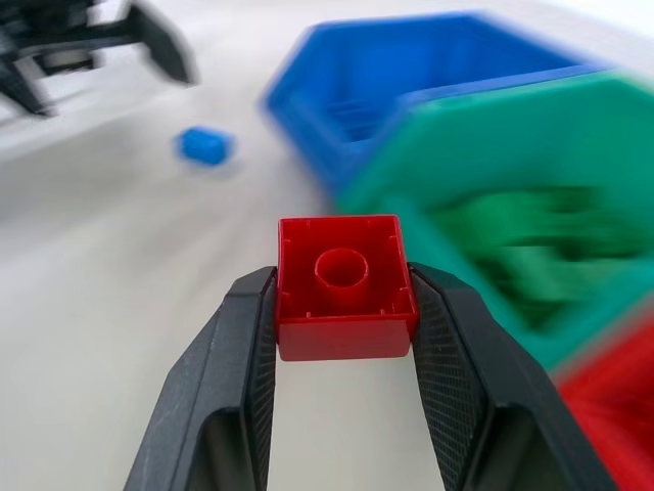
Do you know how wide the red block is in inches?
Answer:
1.2 inches
